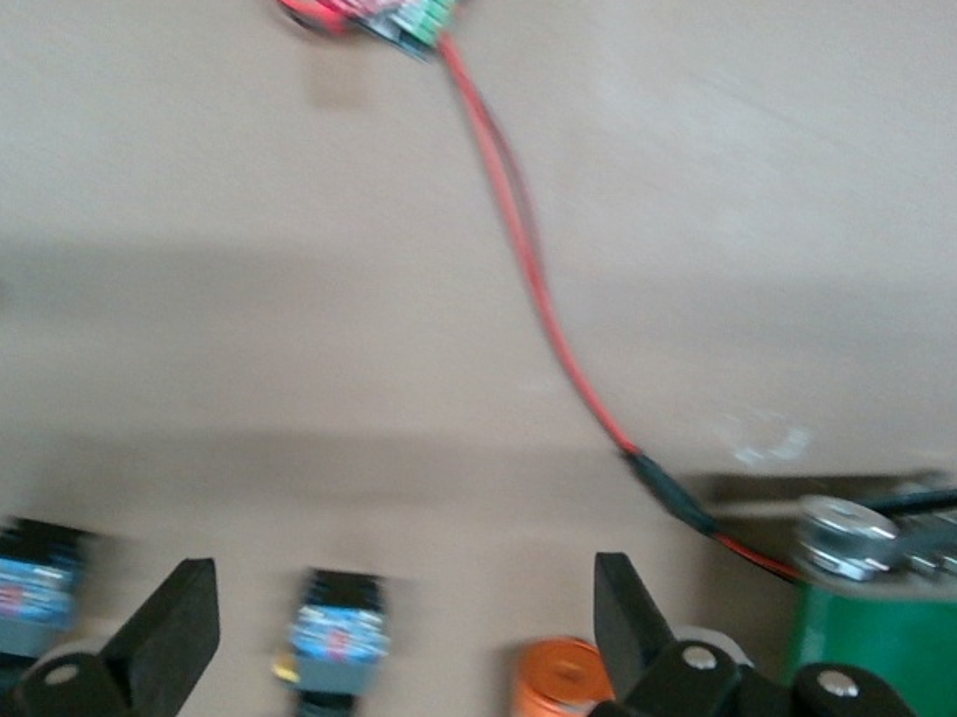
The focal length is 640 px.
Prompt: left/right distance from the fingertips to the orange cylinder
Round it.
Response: right by 6cm

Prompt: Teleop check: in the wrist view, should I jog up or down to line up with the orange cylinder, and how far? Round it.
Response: down by 10cm

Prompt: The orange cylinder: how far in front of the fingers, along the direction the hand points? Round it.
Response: 11cm

